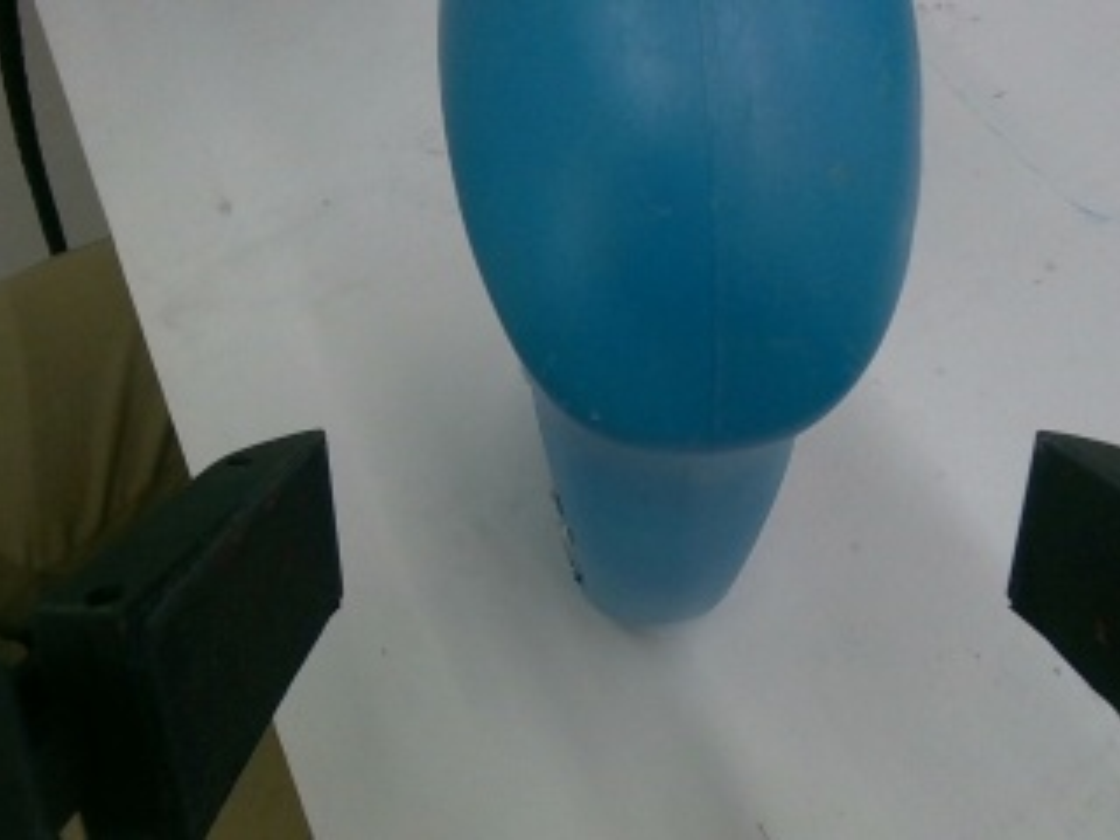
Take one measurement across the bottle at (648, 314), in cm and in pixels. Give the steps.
Real span ≈ 4.1 cm
Edge pixels: (498, 314), (890, 314)
Span in the image = 890 - 498 = 392 px
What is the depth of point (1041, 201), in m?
0.265
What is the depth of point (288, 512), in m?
0.083
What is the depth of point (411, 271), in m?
0.263
